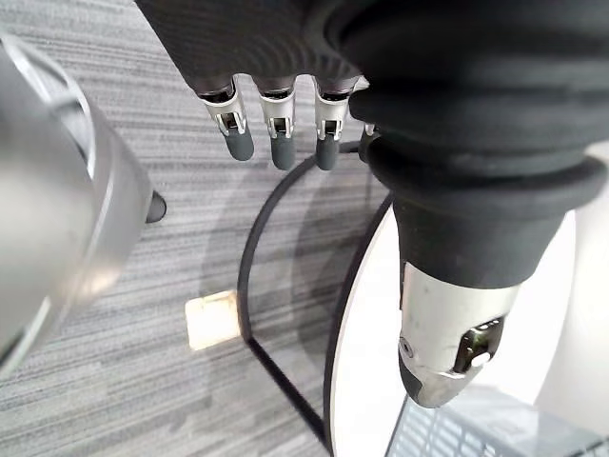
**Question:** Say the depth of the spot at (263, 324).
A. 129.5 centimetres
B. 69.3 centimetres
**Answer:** B.

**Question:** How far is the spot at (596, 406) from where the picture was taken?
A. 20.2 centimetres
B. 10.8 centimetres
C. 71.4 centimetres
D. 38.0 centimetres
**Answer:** C.

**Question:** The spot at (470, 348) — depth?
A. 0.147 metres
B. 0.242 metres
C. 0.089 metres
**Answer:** C.

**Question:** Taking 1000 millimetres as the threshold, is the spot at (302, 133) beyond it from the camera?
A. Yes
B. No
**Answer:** B.

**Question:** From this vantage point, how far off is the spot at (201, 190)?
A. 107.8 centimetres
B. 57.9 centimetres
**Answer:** B.

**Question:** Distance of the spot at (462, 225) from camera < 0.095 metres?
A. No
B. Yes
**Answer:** B.

